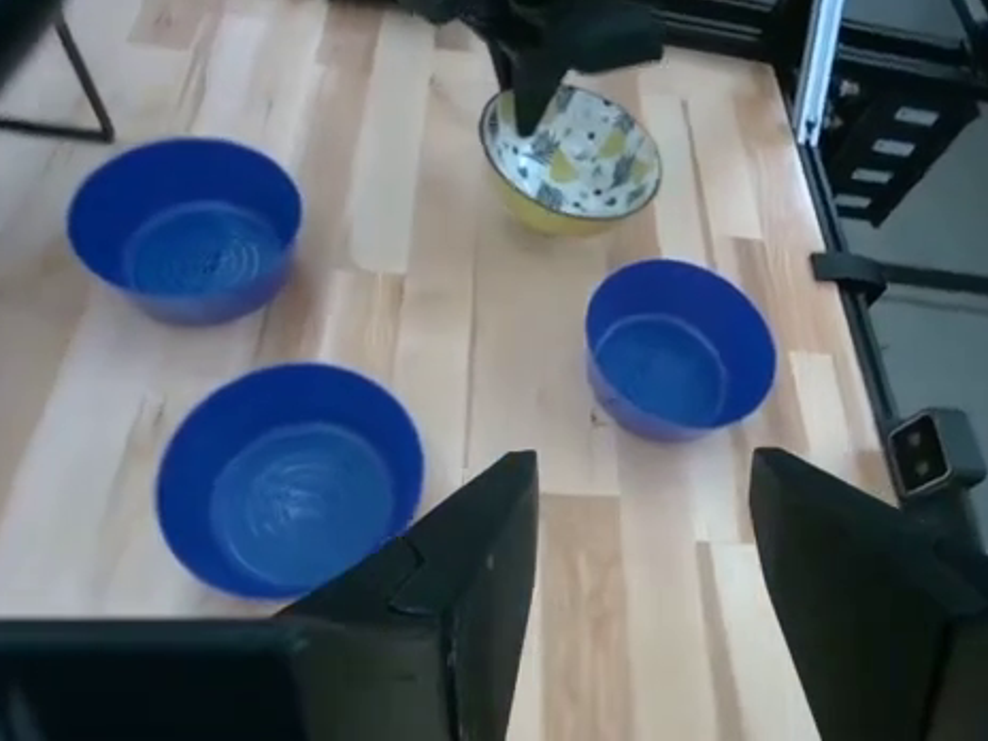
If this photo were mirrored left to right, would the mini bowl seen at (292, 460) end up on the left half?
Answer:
no
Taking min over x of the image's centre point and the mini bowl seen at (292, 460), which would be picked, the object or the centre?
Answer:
the object
